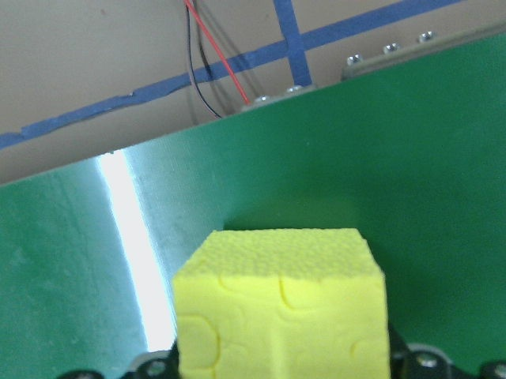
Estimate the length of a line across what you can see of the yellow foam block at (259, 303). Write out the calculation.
Actual span ~ 6.0 cm
Edge pixels: (175, 303), (385, 303)
Span in the image = 385 - 175 = 210 px
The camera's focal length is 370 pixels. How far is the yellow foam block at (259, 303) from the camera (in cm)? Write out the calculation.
Distance = focal length * actual span / span in the image = 370 * 6.0 / 210 = 10.6 cm
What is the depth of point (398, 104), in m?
0.140
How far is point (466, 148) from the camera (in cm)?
13.8
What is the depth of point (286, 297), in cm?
10.3
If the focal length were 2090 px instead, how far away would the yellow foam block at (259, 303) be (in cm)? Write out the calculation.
Distance = focal length * actual span / span in the image = 2090 * 6.0 / 210 = 59.7 cm
